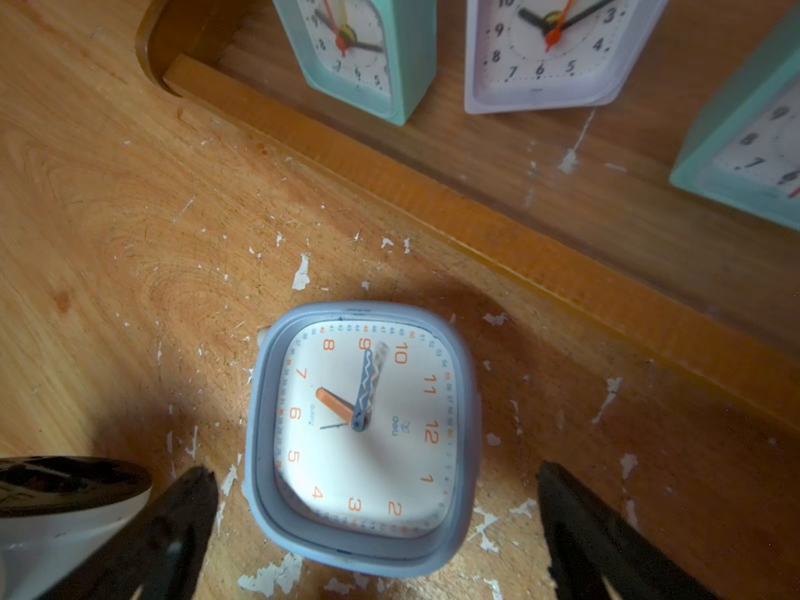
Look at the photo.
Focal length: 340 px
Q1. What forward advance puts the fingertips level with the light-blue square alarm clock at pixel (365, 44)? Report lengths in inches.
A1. 3.7

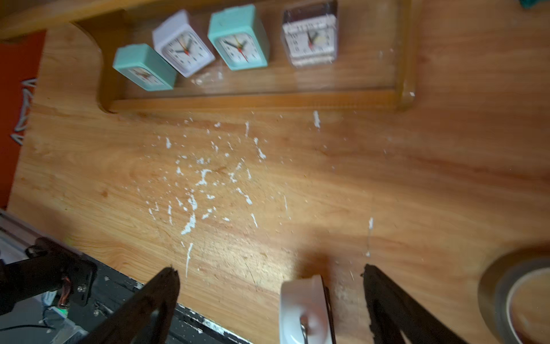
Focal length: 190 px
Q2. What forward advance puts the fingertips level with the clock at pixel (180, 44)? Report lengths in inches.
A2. 9.7

